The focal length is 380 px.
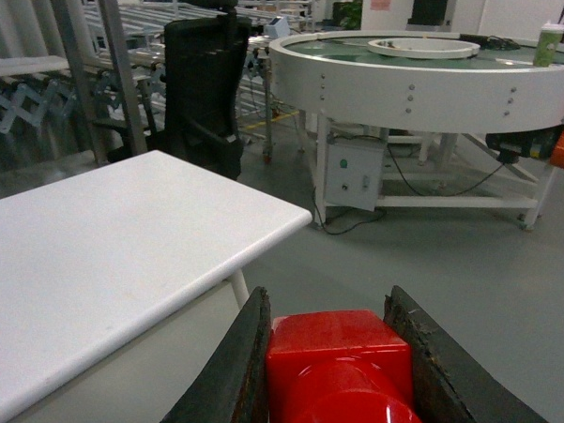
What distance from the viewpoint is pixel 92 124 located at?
1.513 metres

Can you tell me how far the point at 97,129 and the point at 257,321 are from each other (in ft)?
5.492

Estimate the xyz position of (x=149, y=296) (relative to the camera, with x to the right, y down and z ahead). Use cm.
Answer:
(-16.9, 11.0, 48.5)

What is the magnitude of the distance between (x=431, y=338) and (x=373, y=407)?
0.022 metres

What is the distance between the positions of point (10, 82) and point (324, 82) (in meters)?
1.280

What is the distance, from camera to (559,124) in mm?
1632

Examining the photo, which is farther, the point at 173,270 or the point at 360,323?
the point at 173,270

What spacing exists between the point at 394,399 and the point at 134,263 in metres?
0.543

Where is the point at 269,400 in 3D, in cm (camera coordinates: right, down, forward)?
(-0.3, 4.0, 7.8)

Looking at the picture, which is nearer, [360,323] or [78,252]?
[360,323]

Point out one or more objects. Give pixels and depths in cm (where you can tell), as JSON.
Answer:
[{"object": "white flat-topped table", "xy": [99, 241], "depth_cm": 60.7}, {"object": "grey control box", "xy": [354, 181]}, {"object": "black office chair", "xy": [204, 83]}, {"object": "large round white machine table", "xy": [428, 77]}, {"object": "green-and-white cup", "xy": [548, 43], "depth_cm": 158.7}]

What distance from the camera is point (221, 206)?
2.273 feet

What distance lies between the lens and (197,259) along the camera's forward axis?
1.823 ft

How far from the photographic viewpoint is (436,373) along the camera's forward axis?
7.2 cm

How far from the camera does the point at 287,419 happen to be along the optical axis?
2.61 inches

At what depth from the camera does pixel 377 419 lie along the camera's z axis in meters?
0.061

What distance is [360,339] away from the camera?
7.8 cm

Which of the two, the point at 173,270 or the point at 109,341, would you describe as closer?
the point at 109,341
